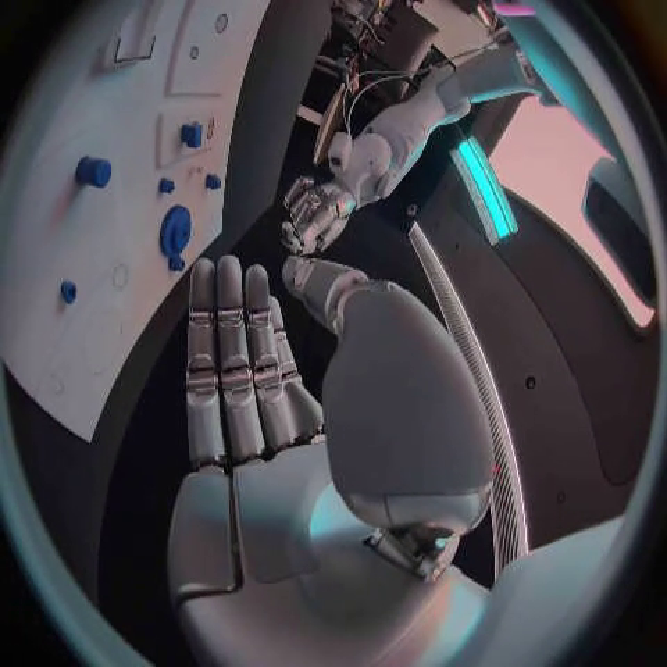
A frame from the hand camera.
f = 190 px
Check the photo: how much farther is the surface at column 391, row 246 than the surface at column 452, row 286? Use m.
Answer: ~0.35m.
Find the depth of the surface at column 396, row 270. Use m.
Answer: ~1.73m.
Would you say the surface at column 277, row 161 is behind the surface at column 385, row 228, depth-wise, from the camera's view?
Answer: No.
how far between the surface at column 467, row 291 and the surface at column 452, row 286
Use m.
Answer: ~0.18m.
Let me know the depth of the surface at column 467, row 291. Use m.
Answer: ~1.47m.
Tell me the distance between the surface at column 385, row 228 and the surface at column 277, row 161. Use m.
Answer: ~2.00m.
